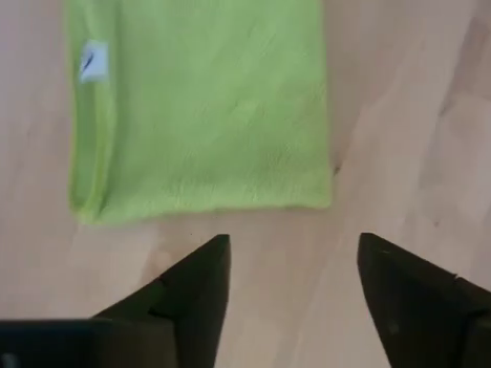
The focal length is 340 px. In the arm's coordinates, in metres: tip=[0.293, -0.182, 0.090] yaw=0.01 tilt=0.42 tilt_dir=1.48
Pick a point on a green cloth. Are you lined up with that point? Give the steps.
Green cloth: pixel (201, 132)
Going straight down, the gripper lands at: (272, 234)
Gap right in the picture ≈ -0.041 m
Gap up in the picture ≈ 0.060 m
Picture right, in the arm's axes = (cos(yaw), sin(yaw)) = (cos(0.01), sin(0.01)) = (1.000, 0.010)
Picture up, in the arm's axes = (-sin(yaw), cos(yaw)) = (-0.010, 1.000)
Move = gap right * picture right + gap up * picture up = -0.041 * (1.000, 0.010) + 0.060 * (-0.010, 1.000) = (-0.042, 0.060) m
Target = tip + move = (0.293, -0.182) + (-0.042, 0.060) = (0.251, -0.122) m
Distance to move = sqrt((-0.042)^2 + 0.060^2) = 0.073 m
Lined up (within 0.02 m)? 0.073 >= 0.02, so no
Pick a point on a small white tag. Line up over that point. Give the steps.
Small white tag: pixel (97, 67)
Going straight down, the gripper lands at: (272, 234)
Gap right in the picture ≈ -0.102 m
Gap up in the picture ≈ 0.097 m
Picture right, in the arm's axes = (cos(yaw), sin(yaw)) = (cos(0.01), sin(0.01)) = (1.000, 0.010)
Picture up, in the arm's axes = (-sin(yaw), cos(yaw)) = (-0.010, 1.000)
Move = gap right * picture right + gap up * picture up = -0.102 * (1.000, 0.010) + 0.097 * (-0.010, 1.000) = (-0.103, 0.096) m
Target = tip + move = (0.293, -0.182) + (-0.103, 0.096) = (0.190, -0.086) m
Distance to move = sqrt((-0.103)^2 + 0.096^2) = 0.141 m
Already lined up (within 0.02 m)? 0.141 >= 0.02, so no
